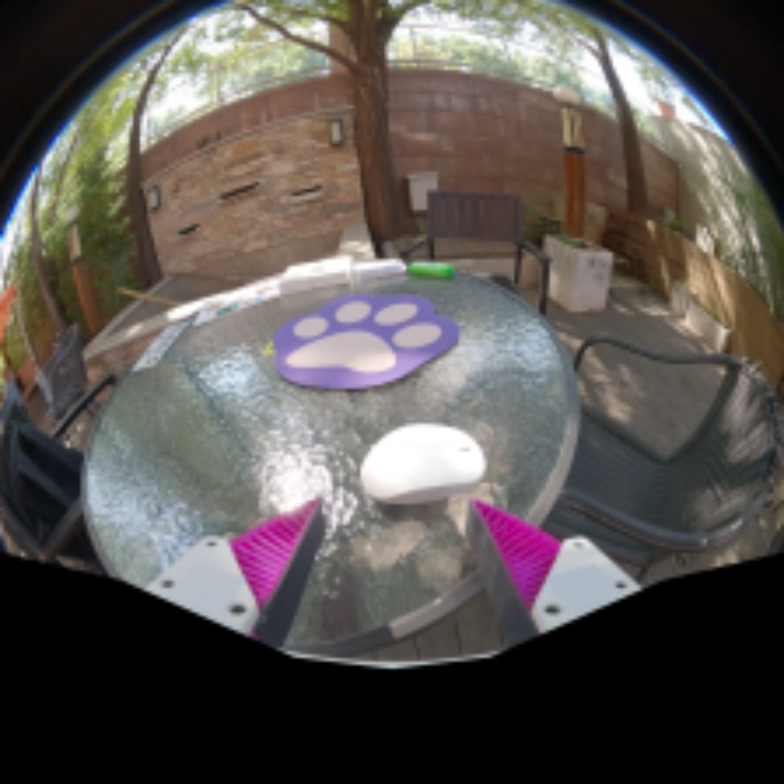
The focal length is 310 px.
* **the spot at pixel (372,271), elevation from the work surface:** 1.5 centimetres.
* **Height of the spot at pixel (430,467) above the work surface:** 2.2 centimetres.
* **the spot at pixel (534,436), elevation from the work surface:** 0.0 centimetres.
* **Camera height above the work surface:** 21.3 centimetres.
